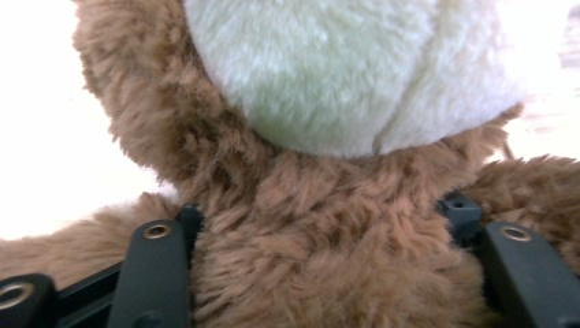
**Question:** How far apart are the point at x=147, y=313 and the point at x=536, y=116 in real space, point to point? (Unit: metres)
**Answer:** 0.22 m

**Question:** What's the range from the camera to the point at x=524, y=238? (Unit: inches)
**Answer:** 3 in

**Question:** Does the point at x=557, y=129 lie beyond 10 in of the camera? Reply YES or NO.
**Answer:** NO

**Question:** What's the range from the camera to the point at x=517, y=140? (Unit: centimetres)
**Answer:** 17 cm

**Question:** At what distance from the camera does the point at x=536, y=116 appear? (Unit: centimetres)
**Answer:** 17 cm

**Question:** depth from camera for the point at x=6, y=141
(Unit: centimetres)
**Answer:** 14 cm

